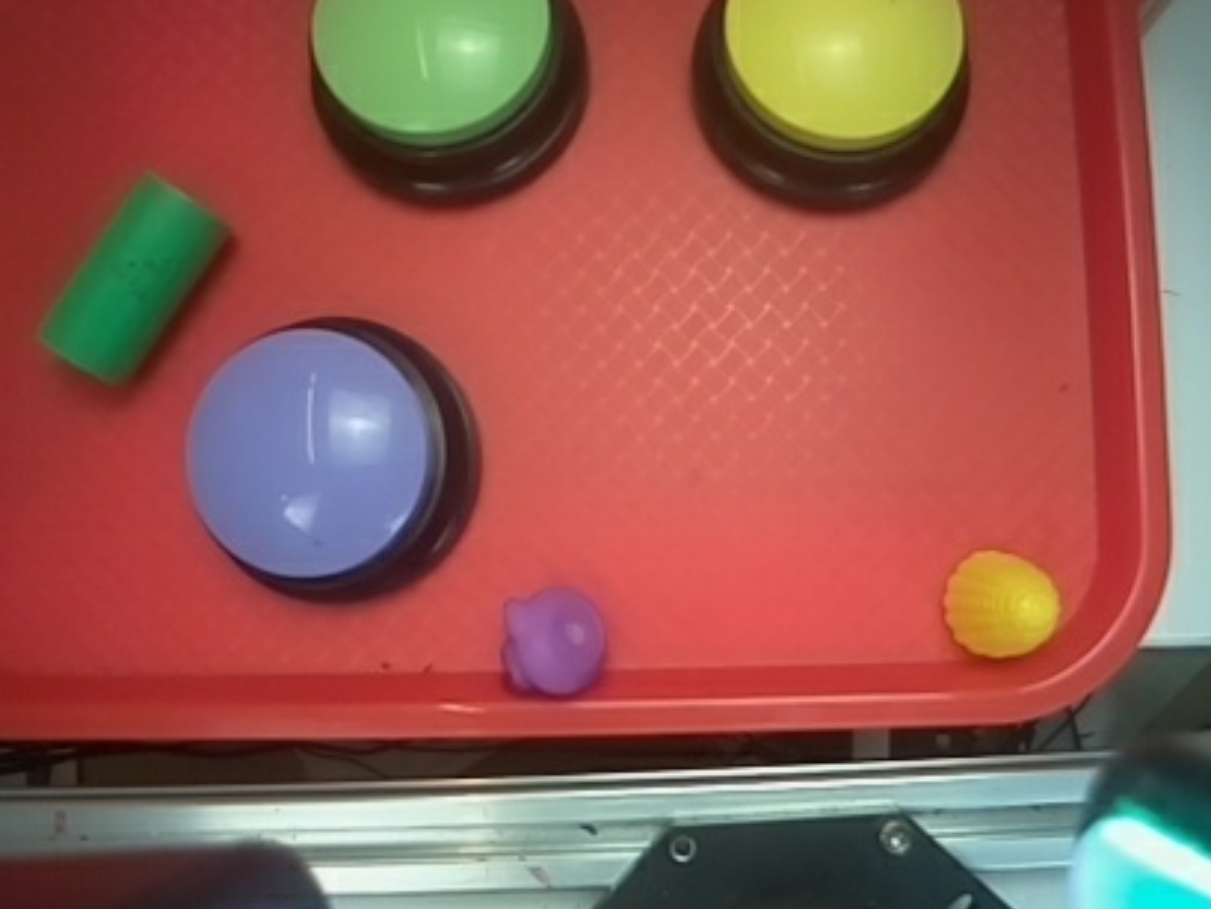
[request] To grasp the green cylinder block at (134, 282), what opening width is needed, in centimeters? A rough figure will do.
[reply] 3 cm.
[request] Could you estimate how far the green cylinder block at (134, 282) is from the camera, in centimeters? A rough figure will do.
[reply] 28 cm.
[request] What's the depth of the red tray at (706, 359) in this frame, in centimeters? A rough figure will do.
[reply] 31 cm.
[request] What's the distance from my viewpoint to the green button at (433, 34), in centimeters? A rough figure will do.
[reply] 28 cm.
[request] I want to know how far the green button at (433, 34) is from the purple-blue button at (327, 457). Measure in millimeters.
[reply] 127 mm.
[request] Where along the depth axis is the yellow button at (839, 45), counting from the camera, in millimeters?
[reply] 280 mm.
